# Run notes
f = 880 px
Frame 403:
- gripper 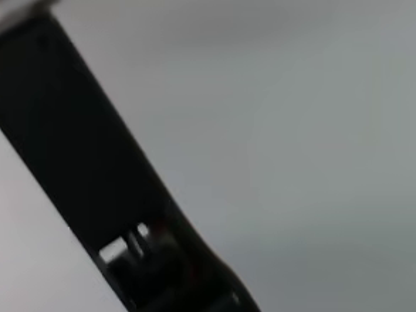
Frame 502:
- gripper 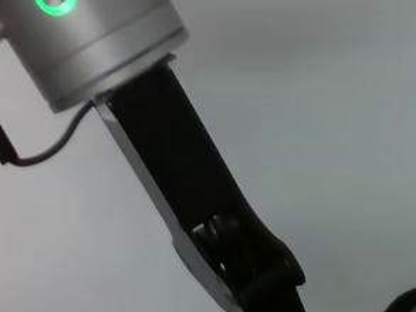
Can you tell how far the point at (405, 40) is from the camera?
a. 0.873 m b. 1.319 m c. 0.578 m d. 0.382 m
c.
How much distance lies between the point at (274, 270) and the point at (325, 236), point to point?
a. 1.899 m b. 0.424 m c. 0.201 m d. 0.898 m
c.
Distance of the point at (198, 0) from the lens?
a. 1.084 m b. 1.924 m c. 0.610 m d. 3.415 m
c.
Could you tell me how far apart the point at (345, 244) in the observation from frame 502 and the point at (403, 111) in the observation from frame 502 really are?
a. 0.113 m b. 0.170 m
a.
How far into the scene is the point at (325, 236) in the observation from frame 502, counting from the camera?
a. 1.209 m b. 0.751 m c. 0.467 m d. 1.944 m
c.
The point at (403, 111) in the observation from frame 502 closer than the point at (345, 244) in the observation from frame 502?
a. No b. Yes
a.
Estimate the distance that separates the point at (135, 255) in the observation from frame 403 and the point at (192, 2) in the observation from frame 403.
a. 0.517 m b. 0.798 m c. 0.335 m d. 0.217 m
c.
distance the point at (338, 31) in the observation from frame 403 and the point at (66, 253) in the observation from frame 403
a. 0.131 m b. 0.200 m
b.
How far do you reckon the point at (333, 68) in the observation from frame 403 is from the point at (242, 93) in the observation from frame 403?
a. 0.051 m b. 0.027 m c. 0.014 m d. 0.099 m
a.
